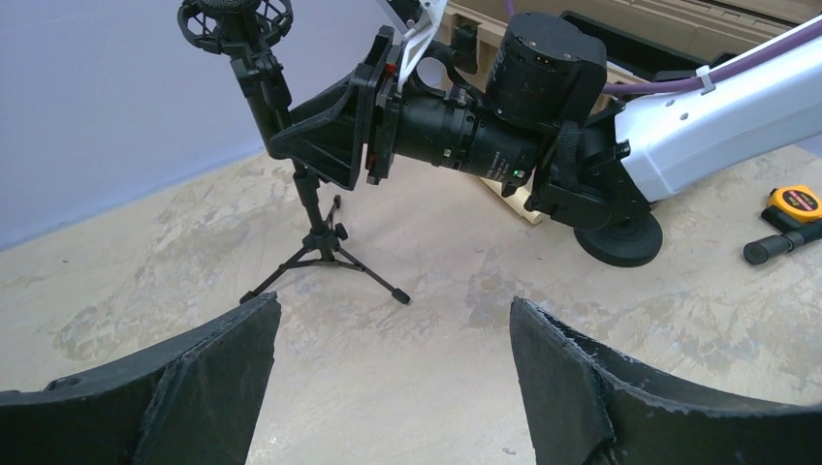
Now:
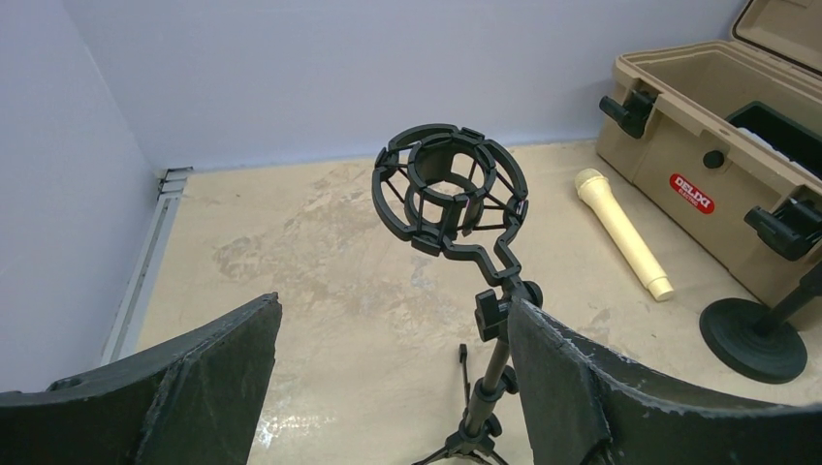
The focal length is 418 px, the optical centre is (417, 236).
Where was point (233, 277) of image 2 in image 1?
[87, 358]
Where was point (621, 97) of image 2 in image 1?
[447, 37]
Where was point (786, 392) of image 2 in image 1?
[654, 268]
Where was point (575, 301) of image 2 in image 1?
[462, 251]
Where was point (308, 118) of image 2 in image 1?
[123, 148]
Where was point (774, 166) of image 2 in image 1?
hidden
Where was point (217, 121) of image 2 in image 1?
[0, 183]
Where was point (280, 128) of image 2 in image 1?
[92, 168]
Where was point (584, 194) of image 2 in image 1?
hidden
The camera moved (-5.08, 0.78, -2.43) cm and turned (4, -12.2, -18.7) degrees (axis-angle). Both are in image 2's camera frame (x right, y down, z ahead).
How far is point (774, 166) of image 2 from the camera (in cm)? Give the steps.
Match in image 1: hidden, so can't triangulate
Depth: about 46.2 cm
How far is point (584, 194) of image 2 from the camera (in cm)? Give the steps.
Match in image 1: hidden, so can't triangulate
Depth: about 64.7 cm
